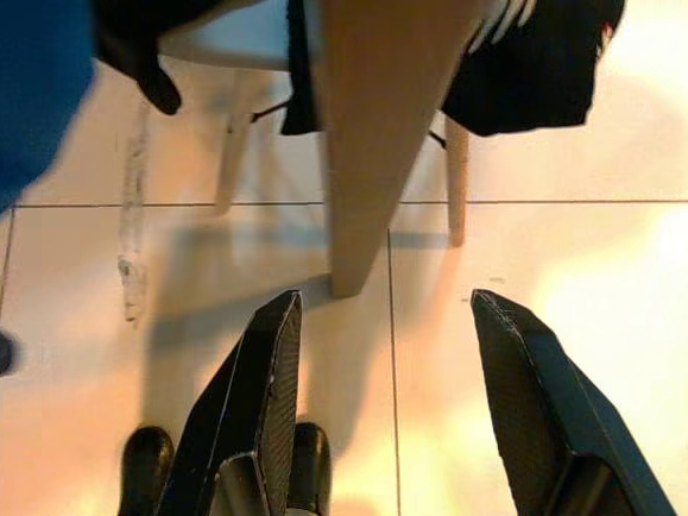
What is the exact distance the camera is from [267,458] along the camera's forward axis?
76mm

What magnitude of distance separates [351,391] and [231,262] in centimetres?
25.3

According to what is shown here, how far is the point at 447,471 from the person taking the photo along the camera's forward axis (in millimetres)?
678

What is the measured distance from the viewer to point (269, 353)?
3.38 inches

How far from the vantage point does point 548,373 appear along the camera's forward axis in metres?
0.080

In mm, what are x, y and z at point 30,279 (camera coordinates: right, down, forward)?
(-456, 32, 711)

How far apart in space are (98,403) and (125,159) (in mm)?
355

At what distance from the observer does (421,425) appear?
0.685 meters

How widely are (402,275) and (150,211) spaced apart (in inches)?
15.22

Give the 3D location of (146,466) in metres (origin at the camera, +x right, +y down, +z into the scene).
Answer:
(-0.253, 0.267, 0.634)

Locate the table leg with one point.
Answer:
[364, 140]

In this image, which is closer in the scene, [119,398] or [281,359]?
[281,359]

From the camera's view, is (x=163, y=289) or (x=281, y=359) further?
(x=163, y=289)

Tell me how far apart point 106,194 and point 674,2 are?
0.999 metres

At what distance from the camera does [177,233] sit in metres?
0.722

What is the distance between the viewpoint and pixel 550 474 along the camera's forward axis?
0.074 meters

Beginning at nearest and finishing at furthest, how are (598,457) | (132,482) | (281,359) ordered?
(598,457) < (281,359) < (132,482)

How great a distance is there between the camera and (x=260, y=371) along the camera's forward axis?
83 mm
